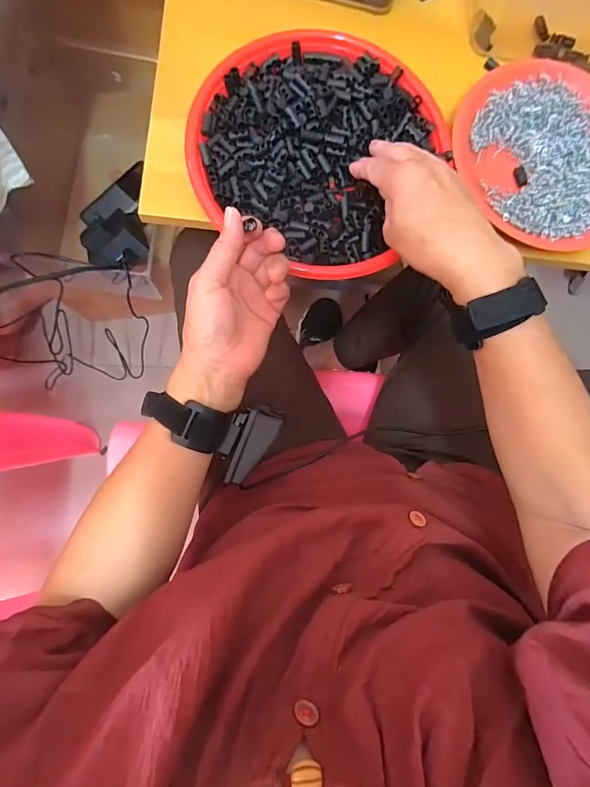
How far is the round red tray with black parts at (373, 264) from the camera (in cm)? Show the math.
Opposite edges: (184, 145), (451, 145)
Actual size ≈ 24.5 cm
Apparent size = 451 - 184 = 267 px
Focal length ≈ 400 px
Distance from the camera = focal length × actual size / apparent size = 400 × 24.5 / 267 = 36.7 cm
